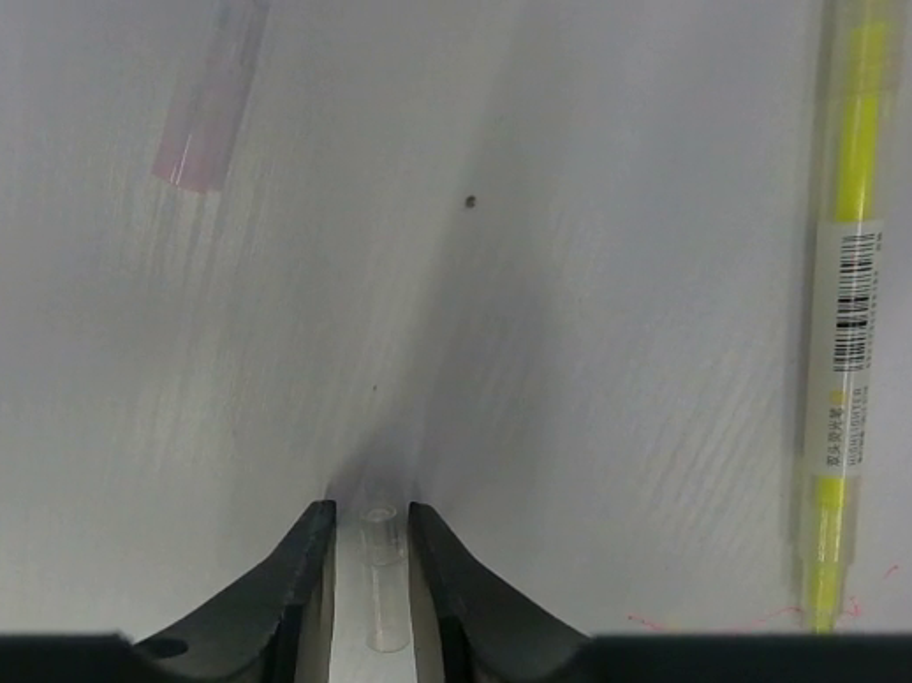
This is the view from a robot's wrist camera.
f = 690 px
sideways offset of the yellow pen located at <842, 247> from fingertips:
right: 8.5 centimeters
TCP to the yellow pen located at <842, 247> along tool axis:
2.2 centimeters
